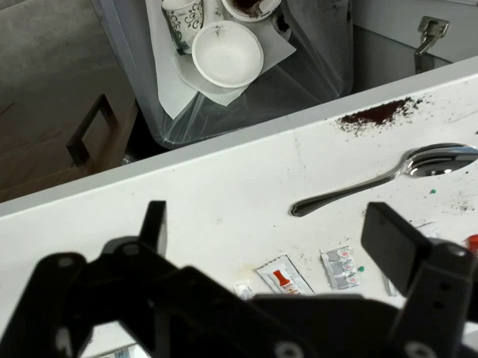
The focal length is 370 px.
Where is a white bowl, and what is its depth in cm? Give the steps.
Pixel: (227, 54)
Endpoints: (201, 28), (253, 80)
Size in the image = √((253 − 201)² + (80 − 28)²) = 74 px
Real size ≈ 15.4 cm
Depth = focal length × real size ÷ size in the image = 370 × 15.4 ÷ 74 = 77.0 cm
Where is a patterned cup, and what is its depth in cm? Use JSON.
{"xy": [186, 24], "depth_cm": 78.2}
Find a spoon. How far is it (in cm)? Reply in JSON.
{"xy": [391, 175], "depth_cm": 39.3}
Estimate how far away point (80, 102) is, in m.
0.826
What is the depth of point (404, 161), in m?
0.393
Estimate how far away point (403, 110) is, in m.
0.361
